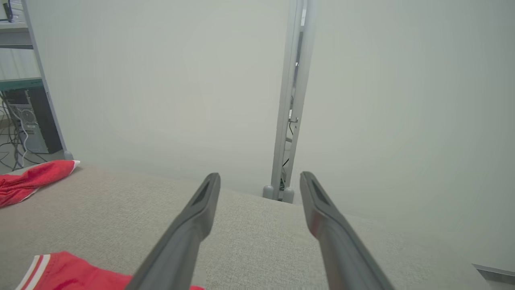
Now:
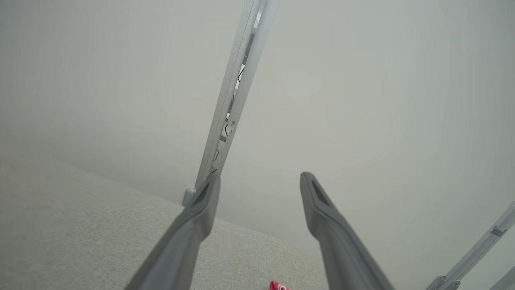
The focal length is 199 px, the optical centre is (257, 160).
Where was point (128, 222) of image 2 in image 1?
[240, 216]
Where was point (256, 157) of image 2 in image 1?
[323, 148]
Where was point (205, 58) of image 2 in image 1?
[262, 70]
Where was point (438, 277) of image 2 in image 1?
out of view
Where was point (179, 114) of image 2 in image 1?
[248, 124]
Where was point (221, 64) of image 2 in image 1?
[276, 72]
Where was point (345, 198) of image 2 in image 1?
[429, 172]
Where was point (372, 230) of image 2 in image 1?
[468, 203]
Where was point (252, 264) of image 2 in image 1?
hidden
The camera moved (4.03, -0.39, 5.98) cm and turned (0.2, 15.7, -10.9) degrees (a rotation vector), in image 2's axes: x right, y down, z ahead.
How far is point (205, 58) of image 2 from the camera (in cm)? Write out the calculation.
Match in image 1: (262, 70)
Lens distortion: small
Without the rotation = (262, 70) rotated by (-0.2, -15.7, 10.9) degrees = (224, 66)
Parallax in x = 224 - 205 = 19 px
Pixels from centre = 224 - 257 = -33 px
Depth = (focal length * move right - pixels from centre * move ahead) / parallax = (199 * 4.03 - (-33) * 5.98) / 19 = (801.97 - (-197.34)) / 19 = 999.31 / 19 = 52.6 cm
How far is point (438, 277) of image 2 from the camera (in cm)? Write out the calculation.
Match in image 1: out of view, so can't triangulate
Depth by eye: about 74.2 cm
